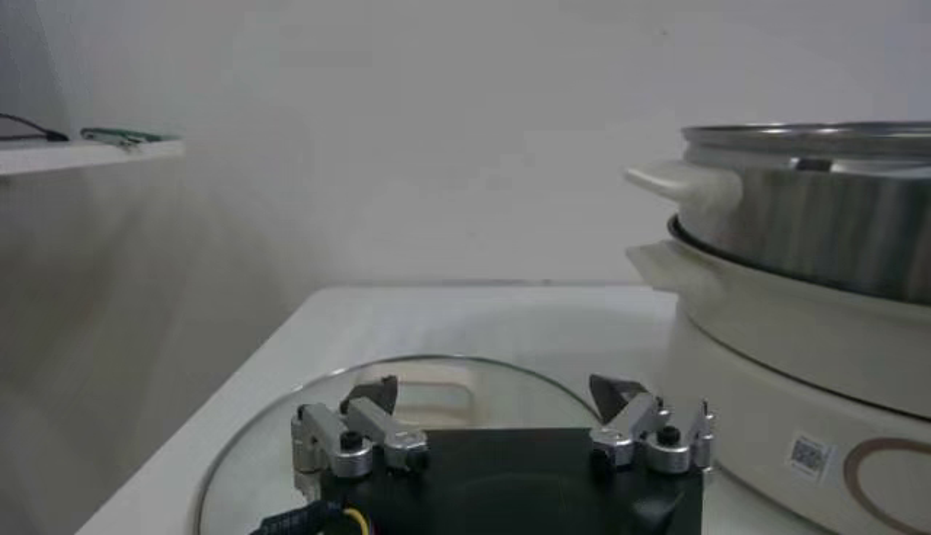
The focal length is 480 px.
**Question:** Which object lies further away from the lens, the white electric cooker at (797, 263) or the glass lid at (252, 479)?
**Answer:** The glass lid.

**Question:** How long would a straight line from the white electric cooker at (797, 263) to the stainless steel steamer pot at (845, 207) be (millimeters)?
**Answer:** 36 millimeters.

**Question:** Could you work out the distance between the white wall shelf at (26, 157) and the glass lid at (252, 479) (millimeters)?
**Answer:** 319 millimeters.

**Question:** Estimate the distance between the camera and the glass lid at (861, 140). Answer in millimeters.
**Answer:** 212 millimeters.

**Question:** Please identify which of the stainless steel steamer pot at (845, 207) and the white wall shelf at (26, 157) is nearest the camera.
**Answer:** The stainless steel steamer pot.

